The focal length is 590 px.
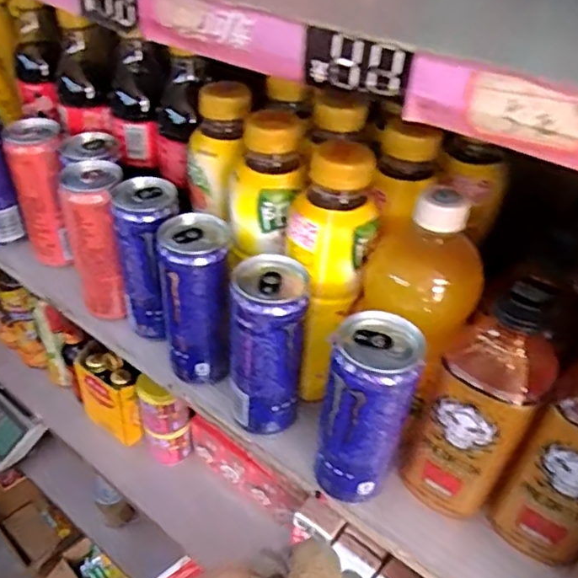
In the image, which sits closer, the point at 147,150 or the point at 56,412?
the point at 147,150

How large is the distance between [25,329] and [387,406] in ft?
2.32

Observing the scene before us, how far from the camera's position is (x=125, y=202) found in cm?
48.7

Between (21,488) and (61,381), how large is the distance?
656mm

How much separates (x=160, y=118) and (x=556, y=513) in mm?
443

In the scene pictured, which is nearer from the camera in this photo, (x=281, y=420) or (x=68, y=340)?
(x=281, y=420)

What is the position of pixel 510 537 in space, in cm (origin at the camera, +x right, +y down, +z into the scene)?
(15.3, 17.4, 41.2)

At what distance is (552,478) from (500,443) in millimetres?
37

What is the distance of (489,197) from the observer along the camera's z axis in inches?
18.48

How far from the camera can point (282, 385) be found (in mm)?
438

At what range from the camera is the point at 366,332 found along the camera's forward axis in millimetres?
374

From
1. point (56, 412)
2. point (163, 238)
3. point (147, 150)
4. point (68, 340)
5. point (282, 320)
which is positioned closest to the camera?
point (282, 320)

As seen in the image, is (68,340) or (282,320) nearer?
(282,320)

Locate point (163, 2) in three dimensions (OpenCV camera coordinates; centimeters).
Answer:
(-6.5, -14.3, 30.6)

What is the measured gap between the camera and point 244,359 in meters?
0.43

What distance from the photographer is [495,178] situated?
18.26 inches

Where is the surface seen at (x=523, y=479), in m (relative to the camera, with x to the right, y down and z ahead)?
(0.150, 0.124, 0.384)

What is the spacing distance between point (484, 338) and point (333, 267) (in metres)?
0.11

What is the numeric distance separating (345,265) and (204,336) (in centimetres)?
13.4

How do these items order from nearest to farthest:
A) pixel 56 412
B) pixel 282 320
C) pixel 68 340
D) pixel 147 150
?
pixel 282 320, pixel 147 150, pixel 68 340, pixel 56 412

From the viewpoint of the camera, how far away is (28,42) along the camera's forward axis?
62.1 centimetres

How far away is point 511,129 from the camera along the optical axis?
0.24 m

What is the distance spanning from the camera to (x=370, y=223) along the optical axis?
411 mm
